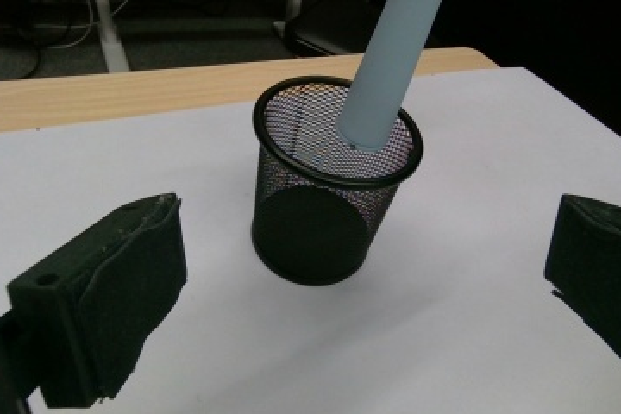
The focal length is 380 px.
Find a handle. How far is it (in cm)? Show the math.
Position in the image: (387, 73)
Edges: (362, 60), (409, 79)
Span in the image = sqrt((409 - 362)**2 + (79 - 60)**2) = 51 px
Actual span ~ 2.4 cm
Depth = focal length * actual span / span in the image = 380 * 2.4 / 51 = 17.9 cm
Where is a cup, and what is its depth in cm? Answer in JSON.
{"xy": [335, 199], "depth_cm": 18.2}
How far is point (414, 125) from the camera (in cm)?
21.1
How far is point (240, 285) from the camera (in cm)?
23.2
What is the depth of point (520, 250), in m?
0.305
